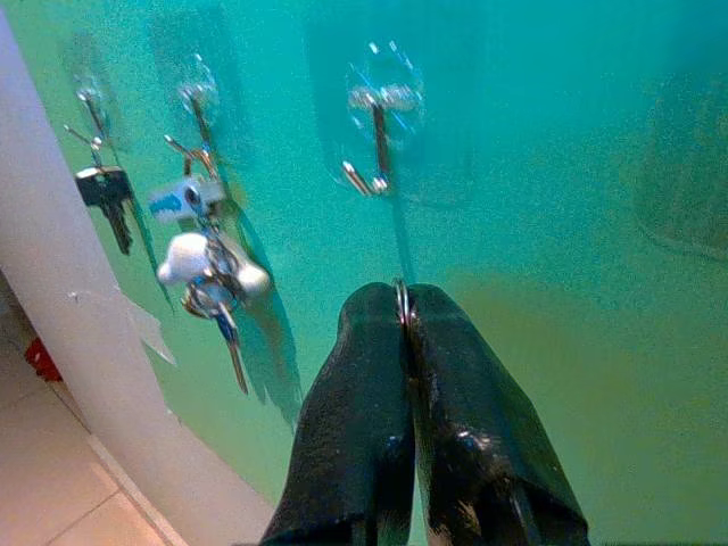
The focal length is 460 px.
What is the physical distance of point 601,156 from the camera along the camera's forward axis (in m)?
0.095

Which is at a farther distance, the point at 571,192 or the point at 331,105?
the point at 331,105

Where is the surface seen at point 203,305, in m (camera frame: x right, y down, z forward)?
(-0.069, 0.015, 0.197)

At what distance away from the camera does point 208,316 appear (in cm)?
20.0

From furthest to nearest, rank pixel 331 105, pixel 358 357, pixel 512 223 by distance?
pixel 331 105
pixel 512 223
pixel 358 357

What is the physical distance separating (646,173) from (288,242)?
0.126 meters

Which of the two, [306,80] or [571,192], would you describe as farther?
[306,80]

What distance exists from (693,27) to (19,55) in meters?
0.353

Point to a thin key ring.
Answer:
[400,305]

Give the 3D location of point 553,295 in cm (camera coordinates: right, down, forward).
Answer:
(4.9, 0.6, 11.6)

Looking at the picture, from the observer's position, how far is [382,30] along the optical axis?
116 mm

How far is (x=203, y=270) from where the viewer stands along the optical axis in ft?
0.627

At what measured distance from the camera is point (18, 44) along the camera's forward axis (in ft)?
0.900

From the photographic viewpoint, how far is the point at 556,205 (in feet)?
0.347

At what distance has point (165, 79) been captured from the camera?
186 mm

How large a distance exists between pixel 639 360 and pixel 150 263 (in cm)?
27.3

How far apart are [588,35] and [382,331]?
70 millimetres

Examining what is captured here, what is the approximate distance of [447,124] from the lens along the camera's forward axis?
116 mm
